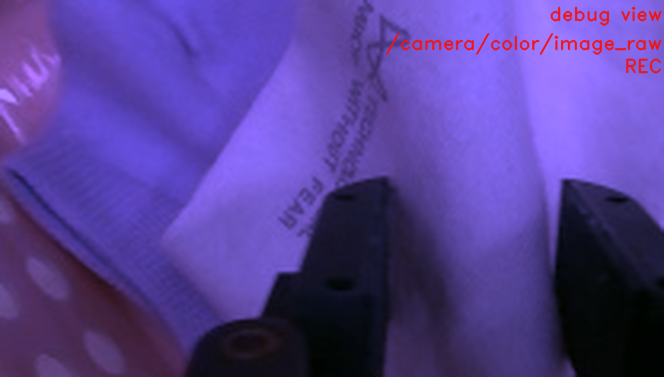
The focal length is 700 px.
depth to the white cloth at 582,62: 4 inches.
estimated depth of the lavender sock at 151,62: 5 inches.
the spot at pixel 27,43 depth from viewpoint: 6 inches.
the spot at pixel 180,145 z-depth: 5 inches.
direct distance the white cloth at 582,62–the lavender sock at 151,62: 3 inches.
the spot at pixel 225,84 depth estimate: 5 inches.
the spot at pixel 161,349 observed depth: 5 inches.
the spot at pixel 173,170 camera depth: 5 inches.
